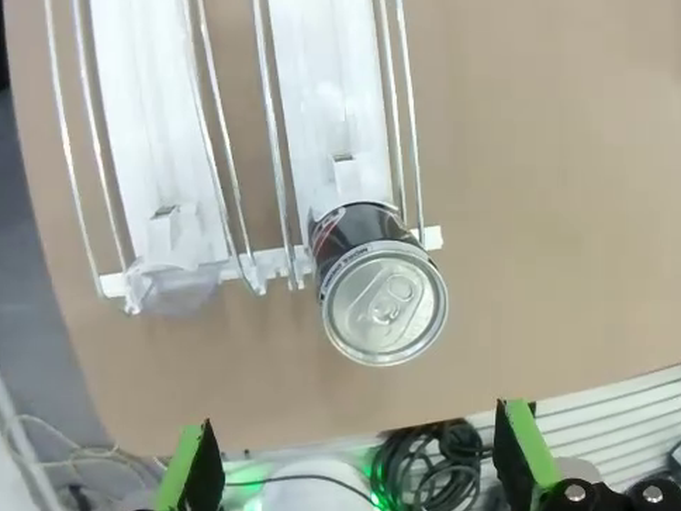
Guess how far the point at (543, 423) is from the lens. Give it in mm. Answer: Approximately 603 millimeters
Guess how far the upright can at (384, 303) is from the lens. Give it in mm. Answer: Approximately 212 millimeters
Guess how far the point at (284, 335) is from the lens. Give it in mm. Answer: Approximately 376 millimeters
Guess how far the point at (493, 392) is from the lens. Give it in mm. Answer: Approximately 414 millimeters
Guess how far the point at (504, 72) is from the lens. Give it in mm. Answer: Approximately 328 millimeters
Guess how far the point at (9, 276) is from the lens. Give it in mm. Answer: Approximately 1269 millimeters
